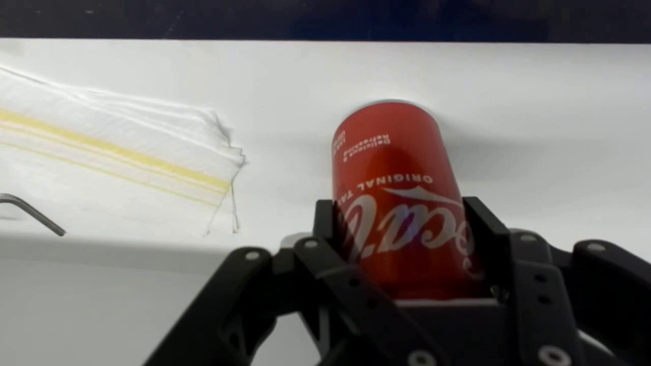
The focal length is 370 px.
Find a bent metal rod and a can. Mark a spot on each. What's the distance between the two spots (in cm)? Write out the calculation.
Bent metal rod: pixel (33, 213), depth ≈ 33.1 cm
Can: pixel (391, 142), depth ≈ 15.9 cm
Difference across the image ≈ 29.3 cm
Depth difference = 33.1 − 15.9 = 17.2 cm
Straight-line distance = √(difference across the image² + depth difference²) = √(29.3² + 17.2²) = 34.0 cm
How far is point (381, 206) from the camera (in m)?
0.140
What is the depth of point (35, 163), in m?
0.262
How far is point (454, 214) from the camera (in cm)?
13.9
